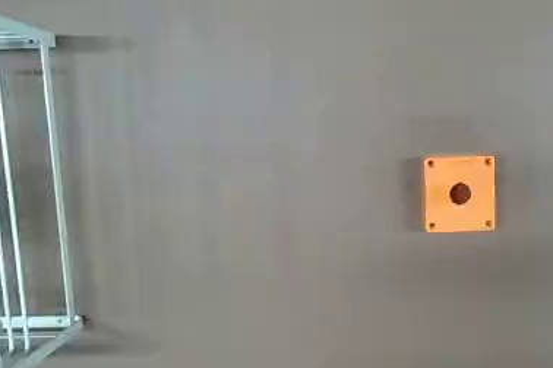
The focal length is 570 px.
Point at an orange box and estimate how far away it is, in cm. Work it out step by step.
Position in the image: (458, 183)
Edges: (459, 156), (459, 231)
Apparent span = 231 - 156 = 75 px
Actual span ~ 7.6 cm
Depth = focal length * actual span / apparent span = 570 * 7.6 / 75 = 57.8 cm
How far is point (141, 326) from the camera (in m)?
0.62
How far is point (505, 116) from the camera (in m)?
0.60
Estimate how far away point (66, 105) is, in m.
0.59
